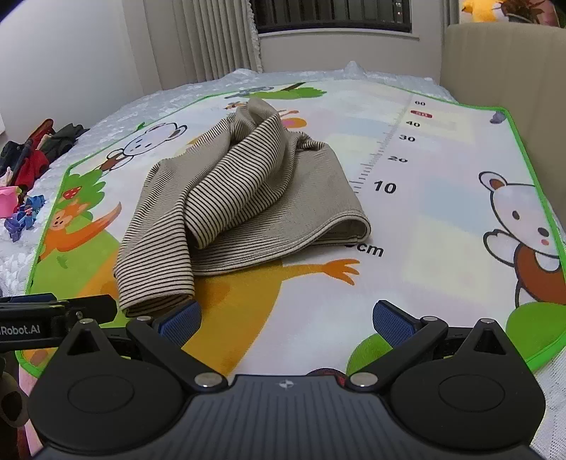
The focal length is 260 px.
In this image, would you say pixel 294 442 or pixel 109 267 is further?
pixel 109 267

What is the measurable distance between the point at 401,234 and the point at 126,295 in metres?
0.274

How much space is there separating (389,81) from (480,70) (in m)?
0.409

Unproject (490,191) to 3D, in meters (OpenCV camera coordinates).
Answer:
(0.301, -0.071, 0.296)

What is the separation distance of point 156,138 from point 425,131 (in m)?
0.631

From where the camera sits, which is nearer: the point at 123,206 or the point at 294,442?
the point at 294,442

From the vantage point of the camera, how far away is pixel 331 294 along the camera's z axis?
0.717 feet

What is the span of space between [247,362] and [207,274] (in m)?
0.097

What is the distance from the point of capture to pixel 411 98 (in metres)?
0.621

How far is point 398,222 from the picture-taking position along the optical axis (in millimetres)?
271

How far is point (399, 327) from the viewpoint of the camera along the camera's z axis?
0.101 m

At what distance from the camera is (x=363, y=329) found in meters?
0.191

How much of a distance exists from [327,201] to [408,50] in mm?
2105

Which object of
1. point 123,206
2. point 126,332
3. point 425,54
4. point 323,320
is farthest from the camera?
point 425,54

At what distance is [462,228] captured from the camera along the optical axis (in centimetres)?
25.4

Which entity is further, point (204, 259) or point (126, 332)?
point (204, 259)

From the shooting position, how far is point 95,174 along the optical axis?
0.503 metres

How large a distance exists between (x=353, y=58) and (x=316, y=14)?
0.531m

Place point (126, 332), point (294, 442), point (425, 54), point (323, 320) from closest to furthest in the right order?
point (294, 442)
point (126, 332)
point (323, 320)
point (425, 54)

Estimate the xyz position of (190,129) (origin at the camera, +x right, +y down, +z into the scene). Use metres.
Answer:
(-0.236, -0.276, 0.587)

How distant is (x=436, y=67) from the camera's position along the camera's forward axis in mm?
1492

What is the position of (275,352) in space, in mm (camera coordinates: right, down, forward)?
(-7, 85, 186)

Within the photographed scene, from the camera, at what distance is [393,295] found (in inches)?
8.25
